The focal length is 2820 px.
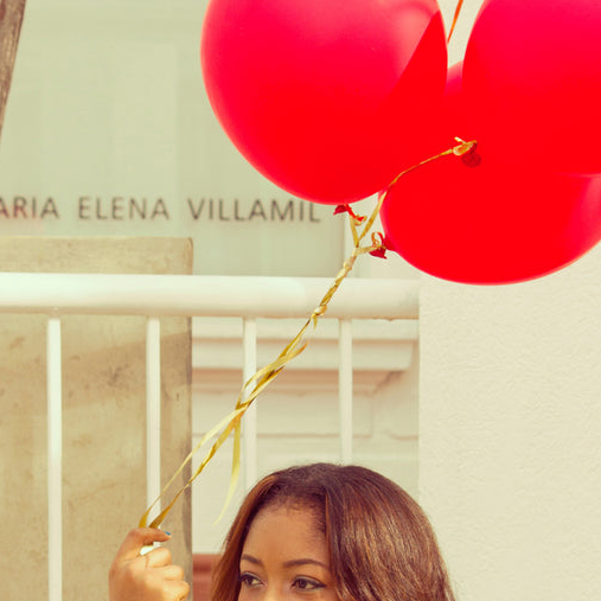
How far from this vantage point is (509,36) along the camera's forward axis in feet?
9.56

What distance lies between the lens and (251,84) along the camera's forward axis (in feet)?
9.88

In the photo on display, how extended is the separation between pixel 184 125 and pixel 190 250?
4825 millimetres

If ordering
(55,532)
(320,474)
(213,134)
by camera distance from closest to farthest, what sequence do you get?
(320,474) → (55,532) → (213,134)

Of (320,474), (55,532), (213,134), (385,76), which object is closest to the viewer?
(385,76)

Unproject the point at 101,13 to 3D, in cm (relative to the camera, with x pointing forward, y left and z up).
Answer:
(964, 68, 98)

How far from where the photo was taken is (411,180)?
10.8ft

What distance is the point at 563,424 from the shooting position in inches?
179

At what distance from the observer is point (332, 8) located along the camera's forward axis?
2.94 meters

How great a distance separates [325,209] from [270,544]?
6.01 m

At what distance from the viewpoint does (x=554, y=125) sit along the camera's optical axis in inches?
113

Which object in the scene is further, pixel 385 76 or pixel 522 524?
pixel 522 524

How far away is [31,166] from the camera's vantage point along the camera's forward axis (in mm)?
9623

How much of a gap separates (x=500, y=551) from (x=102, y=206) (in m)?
5.18

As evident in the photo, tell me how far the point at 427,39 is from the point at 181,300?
1623 millimetres

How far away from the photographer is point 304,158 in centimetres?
304

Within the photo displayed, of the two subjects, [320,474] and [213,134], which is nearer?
[320,474]

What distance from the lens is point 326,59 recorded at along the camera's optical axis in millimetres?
2923

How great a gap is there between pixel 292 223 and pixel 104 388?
4.93 metres

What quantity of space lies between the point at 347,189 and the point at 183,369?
1.69 metres

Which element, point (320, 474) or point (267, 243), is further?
point (267, 243)

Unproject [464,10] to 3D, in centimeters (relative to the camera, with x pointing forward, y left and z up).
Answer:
(467, -27, 48)

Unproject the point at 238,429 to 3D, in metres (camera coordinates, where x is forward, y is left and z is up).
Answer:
(3.58, 0.08, -0.16)
